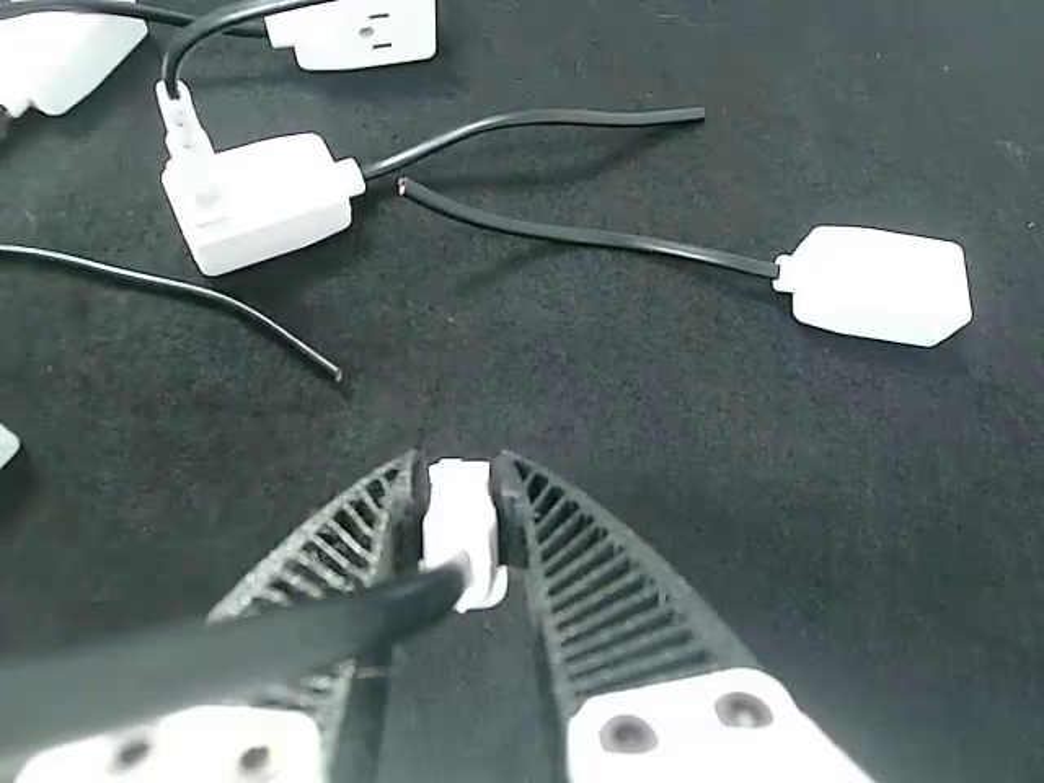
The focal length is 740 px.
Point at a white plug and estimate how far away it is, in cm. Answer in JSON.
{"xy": [343, 33], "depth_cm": 25.1}
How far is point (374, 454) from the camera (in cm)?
20.9
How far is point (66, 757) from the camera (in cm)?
6.9
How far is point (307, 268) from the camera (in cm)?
23.1
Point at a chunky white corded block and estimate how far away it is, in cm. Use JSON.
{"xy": [871, 284], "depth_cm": 21.9}
